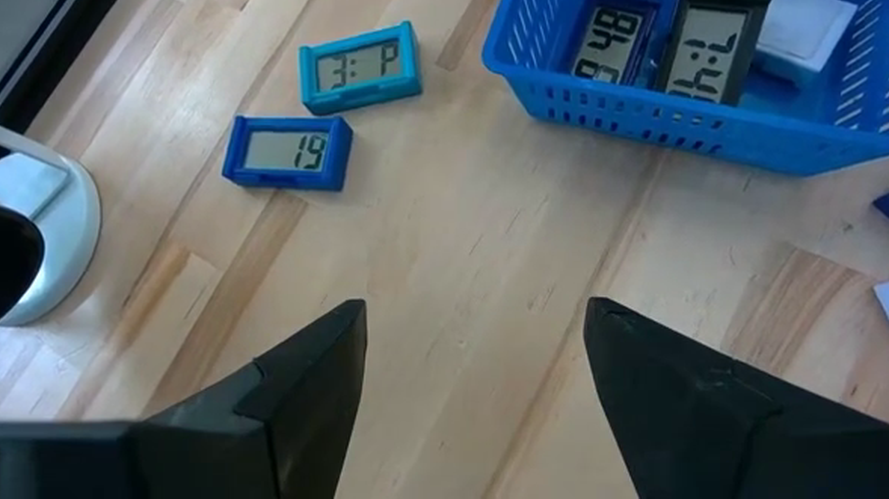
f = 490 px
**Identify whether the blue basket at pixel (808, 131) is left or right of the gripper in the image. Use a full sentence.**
Relative to the end effector, the blue basket at pixel (808, 131) falls on the right.

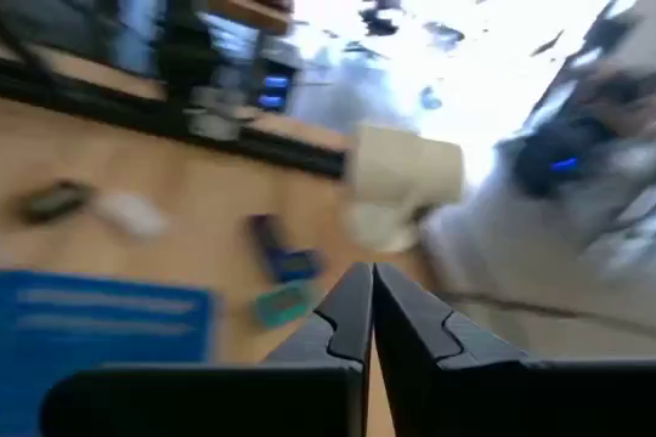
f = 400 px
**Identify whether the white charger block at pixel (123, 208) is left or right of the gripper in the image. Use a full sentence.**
Relative to the end effector, the white charger block at pixel (123, 208) falls on the left.

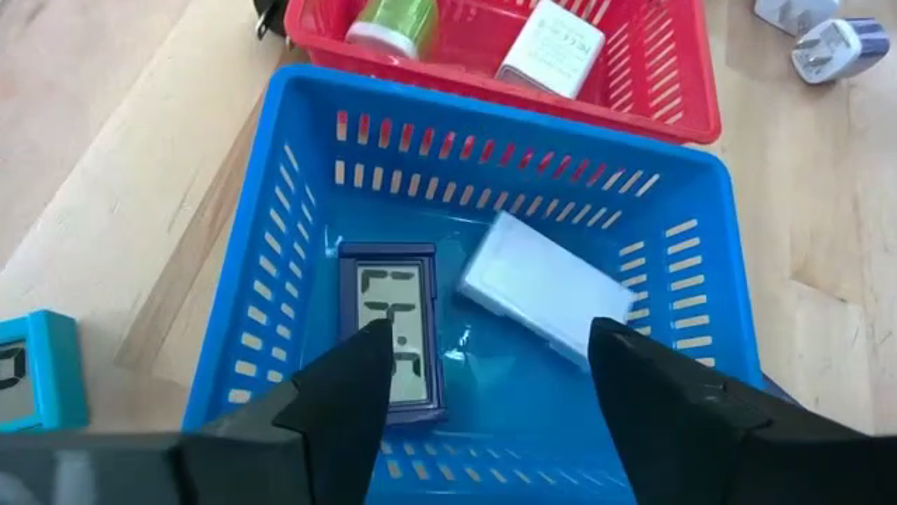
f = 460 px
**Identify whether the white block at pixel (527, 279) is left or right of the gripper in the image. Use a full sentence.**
Relative to the end effector, the white block at pixel (527, 279) falls on the right.

